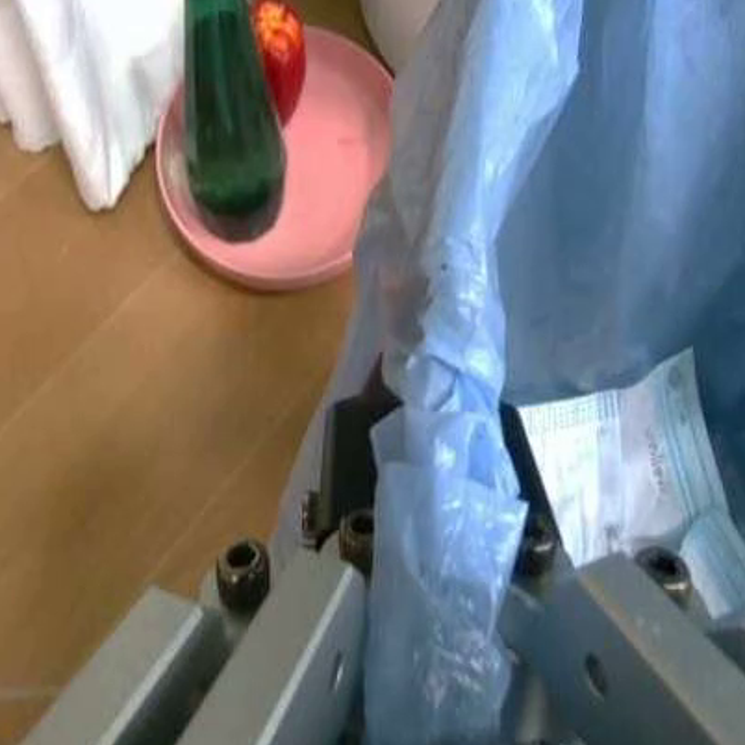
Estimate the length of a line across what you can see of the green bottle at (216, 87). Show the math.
True size ~ 5.5 cm
Endpoints: (185, 89), (267, 86)
Size in pixels = sqrt((267 - 185)**2 + (89 - 86)**2) = 82 px
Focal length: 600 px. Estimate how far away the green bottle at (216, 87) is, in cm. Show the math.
Distance = focal length * true size / size in pixels = 600 * 5.5 / 82 = 40.2 cm
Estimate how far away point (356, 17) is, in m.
0.58
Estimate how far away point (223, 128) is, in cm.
41.2
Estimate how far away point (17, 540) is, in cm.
39.3
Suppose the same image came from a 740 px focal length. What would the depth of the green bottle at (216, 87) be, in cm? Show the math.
Distance = focal length * true size / size in pixels = 740 * 5.5 / 82 = 49.6 cm
